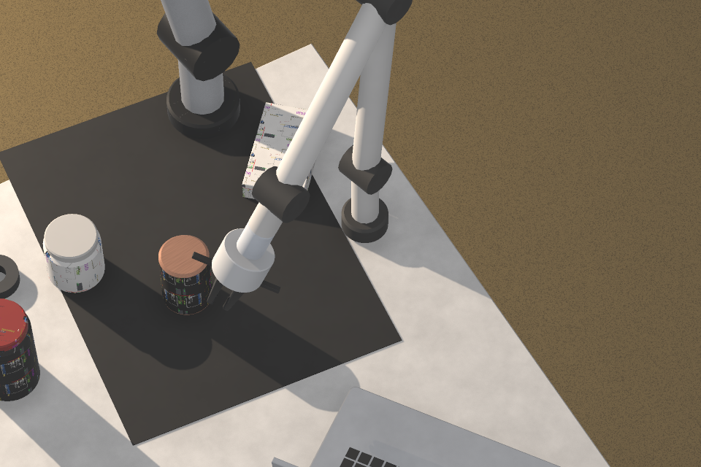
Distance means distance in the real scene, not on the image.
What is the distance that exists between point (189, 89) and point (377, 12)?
54.7 cm

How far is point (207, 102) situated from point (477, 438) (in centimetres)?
68.6

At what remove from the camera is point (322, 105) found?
138.12 inches

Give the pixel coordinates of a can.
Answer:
(184, 275)

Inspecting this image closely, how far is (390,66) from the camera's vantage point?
11.850 feet

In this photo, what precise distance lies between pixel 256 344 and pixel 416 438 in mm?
282

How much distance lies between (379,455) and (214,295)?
32.7 cm

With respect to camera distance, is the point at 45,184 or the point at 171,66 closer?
the point at 45,184

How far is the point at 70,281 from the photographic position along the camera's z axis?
150.93 inches

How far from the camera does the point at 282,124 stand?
399.2 cm

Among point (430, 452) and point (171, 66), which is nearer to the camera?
point (430, 452)

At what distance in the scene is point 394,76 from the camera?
4.984 meters

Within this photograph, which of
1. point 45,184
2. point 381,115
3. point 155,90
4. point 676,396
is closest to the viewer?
point 381,115

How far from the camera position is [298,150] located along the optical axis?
351.6cm

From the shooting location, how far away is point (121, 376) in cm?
378.8

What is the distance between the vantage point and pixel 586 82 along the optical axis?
497.6cm

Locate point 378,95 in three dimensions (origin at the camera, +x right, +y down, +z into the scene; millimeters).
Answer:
(39, -192, 3647)

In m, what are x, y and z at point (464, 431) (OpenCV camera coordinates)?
(0.162, 0.283, 3.726)
